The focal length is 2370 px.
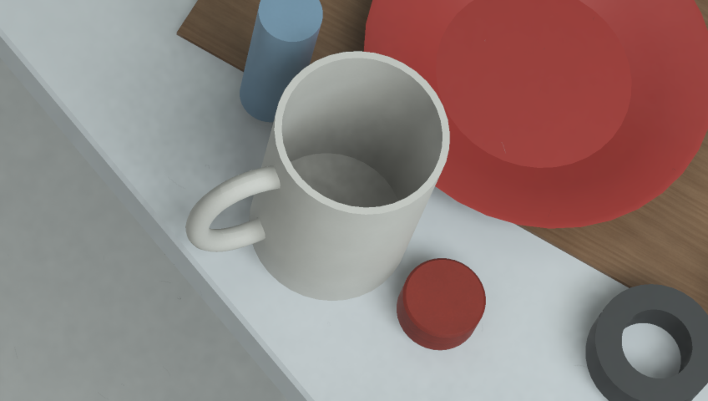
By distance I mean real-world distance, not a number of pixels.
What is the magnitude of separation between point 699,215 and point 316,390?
199 mm

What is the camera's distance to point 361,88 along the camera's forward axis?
100.7 cm

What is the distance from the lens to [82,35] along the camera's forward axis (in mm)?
1083

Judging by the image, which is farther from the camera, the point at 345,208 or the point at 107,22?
the point at 107,22

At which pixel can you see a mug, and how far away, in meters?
(347,157), 1.074 meters

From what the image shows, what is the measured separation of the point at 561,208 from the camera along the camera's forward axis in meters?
1.063

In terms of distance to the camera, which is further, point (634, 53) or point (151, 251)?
point (151, 251)

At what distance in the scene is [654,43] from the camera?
110.8 cm

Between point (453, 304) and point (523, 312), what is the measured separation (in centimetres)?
4.1

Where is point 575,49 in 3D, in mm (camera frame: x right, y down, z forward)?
(104, -71, 1108)

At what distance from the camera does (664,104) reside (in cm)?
109.6

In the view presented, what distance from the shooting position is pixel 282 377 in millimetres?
1044

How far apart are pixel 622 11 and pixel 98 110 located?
0.250 metres

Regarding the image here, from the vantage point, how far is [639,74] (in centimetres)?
110.6

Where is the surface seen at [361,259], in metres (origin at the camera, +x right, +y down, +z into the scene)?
(0.003, 0.025, 1.005)

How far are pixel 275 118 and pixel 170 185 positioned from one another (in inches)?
4.45

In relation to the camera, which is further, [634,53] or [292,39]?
[634,53]

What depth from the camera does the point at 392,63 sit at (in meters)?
0.981
